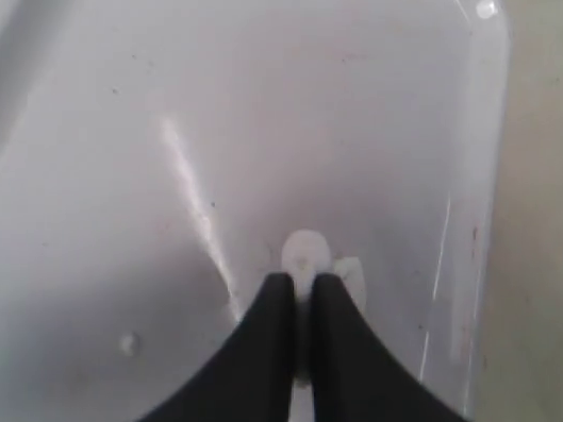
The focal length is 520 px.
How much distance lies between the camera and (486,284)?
223mm

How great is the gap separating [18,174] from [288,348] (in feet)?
0.282

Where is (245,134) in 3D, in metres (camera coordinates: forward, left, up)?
(0.171, 0.012, 0.025)

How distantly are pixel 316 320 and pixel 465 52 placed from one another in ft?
0.585

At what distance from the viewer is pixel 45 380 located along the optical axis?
137 mm

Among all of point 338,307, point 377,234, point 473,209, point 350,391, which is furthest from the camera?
point 473,209

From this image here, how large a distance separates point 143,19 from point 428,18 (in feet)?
0.415

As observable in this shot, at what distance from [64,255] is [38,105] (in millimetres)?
41

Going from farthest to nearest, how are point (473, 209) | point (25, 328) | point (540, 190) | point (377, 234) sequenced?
point (540, 190)
point (473, 209)
point (377, 234)
point (25, 328)

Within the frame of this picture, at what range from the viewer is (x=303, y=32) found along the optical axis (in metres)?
0.188

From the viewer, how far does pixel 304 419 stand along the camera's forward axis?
0.173 metres

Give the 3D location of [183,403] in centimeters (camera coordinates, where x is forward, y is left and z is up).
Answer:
(7.1, 1.3, -2.5)

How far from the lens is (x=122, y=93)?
0.153 m

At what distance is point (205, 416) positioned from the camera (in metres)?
0.068

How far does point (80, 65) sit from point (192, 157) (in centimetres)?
4.1

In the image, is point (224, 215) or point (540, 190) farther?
point (540, 190)

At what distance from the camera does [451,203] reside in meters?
0.215

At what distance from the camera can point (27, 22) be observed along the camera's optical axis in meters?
0.140

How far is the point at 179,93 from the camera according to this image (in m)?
0.162

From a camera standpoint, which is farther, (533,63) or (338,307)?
(533,63)

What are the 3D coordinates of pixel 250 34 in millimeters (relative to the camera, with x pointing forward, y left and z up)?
(177, 11, 61)

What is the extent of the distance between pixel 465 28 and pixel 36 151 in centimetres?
18.8

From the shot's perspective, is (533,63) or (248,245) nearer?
(248,245)
